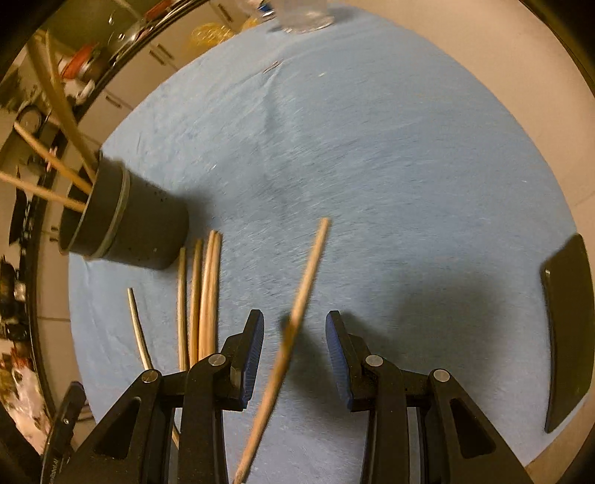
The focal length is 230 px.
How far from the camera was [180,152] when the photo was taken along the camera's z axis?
21.0cm

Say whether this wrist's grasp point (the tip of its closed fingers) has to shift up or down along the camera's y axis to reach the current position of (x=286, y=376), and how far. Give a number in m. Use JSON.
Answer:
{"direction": "down", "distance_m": 0.042}

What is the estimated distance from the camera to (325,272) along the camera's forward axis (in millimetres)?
140

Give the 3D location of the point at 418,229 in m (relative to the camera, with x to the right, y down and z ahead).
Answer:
(0.077, -0.017, 0.126)

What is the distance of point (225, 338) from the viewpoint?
0.505ft

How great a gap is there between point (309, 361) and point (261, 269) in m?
0.069

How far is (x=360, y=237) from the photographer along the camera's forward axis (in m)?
0.137

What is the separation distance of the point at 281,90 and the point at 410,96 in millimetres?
123

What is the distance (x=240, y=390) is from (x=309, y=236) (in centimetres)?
10.3

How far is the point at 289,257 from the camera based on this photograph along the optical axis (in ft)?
0.490

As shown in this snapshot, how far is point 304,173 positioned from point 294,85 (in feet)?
0.364

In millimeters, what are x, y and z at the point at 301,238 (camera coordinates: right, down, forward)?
(5, -12, 149)

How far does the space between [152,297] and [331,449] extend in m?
0.199

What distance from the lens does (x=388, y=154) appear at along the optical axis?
13.9 centimetres

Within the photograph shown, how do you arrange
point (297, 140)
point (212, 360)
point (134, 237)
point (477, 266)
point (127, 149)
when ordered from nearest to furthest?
point (212, 360) < point (477, 266) < point (134, 237) < point (297, 140) < point (127, 149)

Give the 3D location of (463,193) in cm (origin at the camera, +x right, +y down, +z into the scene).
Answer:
(11.5, -4.3, 11.8)

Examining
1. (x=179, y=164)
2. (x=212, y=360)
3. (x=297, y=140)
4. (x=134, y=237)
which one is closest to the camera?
(x=212, y=360)

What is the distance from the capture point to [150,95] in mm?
298

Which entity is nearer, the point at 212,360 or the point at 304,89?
the point at 212,360

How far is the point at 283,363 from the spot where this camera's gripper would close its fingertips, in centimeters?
3.4

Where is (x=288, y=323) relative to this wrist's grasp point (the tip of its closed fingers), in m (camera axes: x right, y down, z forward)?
(-0.004, 0.006, 0.012)

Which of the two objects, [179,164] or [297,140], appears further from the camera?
[179,164]

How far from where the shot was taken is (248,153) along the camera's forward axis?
0.176m

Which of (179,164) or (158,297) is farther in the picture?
(179,164)

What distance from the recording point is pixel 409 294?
12.2 cm

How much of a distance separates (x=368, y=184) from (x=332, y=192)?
2.5 centimetres

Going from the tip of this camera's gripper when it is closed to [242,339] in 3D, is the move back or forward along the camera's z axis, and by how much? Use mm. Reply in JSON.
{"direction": "back", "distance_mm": 34}
